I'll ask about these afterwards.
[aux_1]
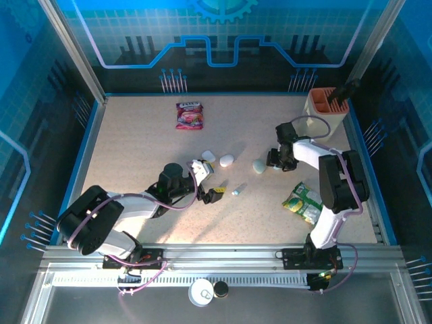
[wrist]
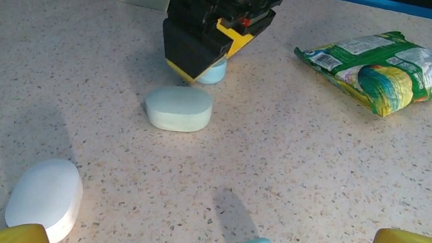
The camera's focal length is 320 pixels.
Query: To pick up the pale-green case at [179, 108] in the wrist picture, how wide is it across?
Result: 2.3 inches
